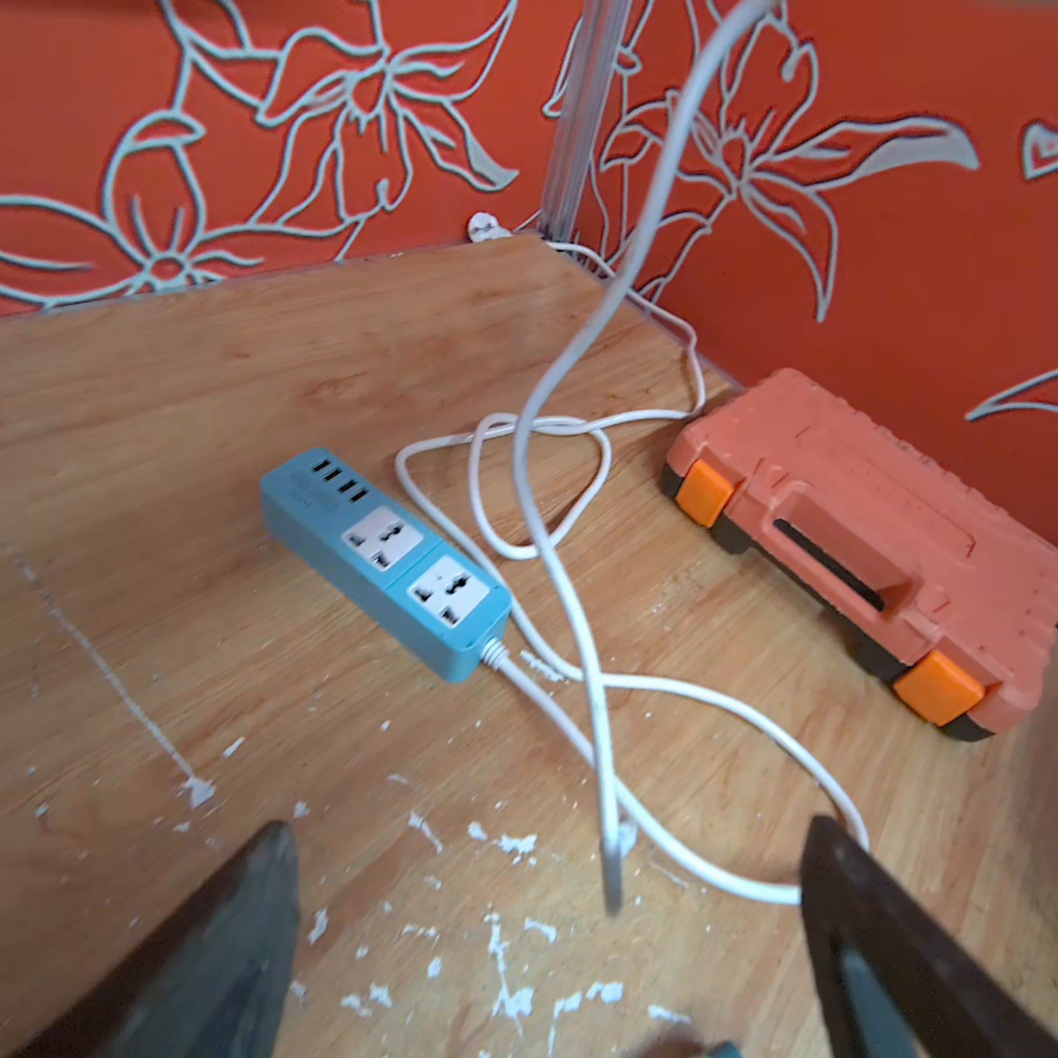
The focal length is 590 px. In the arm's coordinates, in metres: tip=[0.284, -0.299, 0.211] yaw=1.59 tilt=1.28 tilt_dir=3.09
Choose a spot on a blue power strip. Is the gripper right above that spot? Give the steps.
Blue power strip: pixel (391, 563)
Where the gripper would land: (424, 1033)
Error right in the picture ≈ -0.048 m
Error up in the picture ≈ 0.183 m
Picture right, in the arm's axes = (cos(yaw), sin(yaw)) = (cos(1.59), sin(1.59)) = (-0.019, 1.000)
Picture up, in the arm's axes = (-sin(yaw), cos(yaw)) = (-1.000, -0.019)
Move = error right × picture right + error up × picture up = -0.048 × (-0.019, 1.000) + 0.183 × (-1.000, -0.019) = (-0.182, -0.051) m
Target = tip + move = (0.284, -0.299) + (-0.182, -0.051) = (0.102, -0.350) m
Distance to move = √((-0.182)² + (-0.051)²) = 0.189 m
Lined up (within 0.02 m)? 0.189 ≥ 0.02, so no
